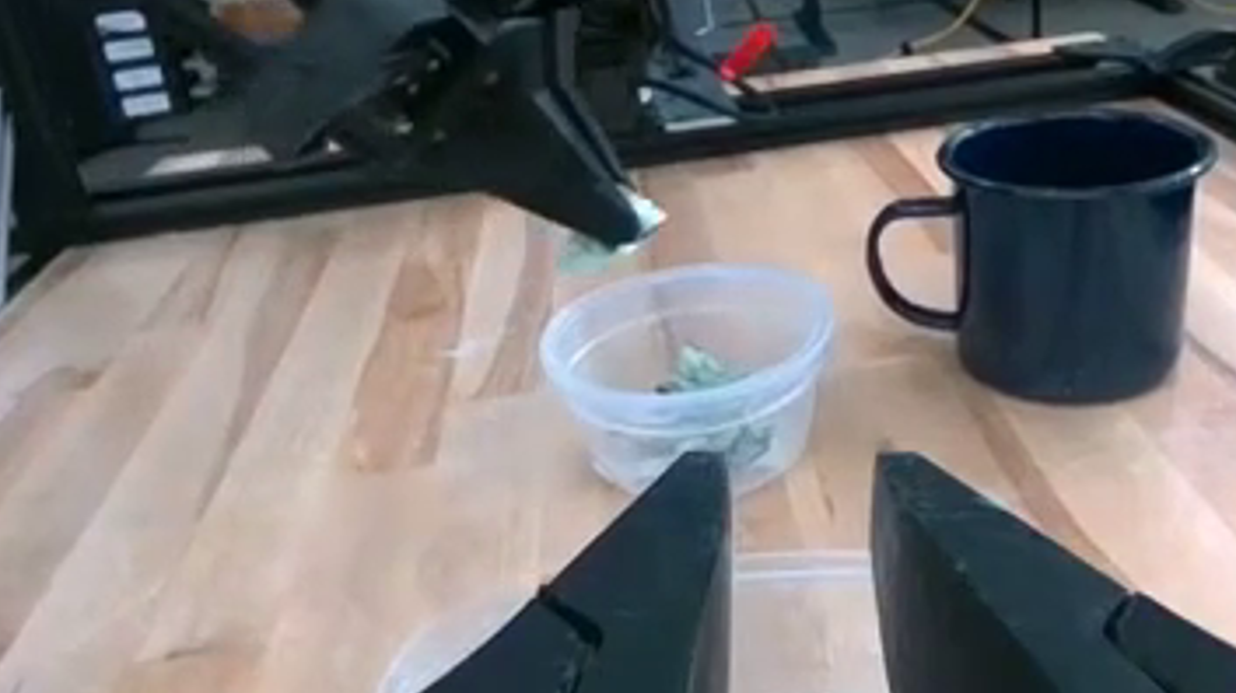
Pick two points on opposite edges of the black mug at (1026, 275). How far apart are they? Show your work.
True size: about 12.1 cm
Opposite edges: (1006, 395), (1055, 115)
Size in pixels = sqrt((1055 - 1006)^2 + (395 - 115)^2) = 284 px
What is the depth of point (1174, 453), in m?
0.401
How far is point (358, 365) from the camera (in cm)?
53.8
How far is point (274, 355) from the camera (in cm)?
55.6
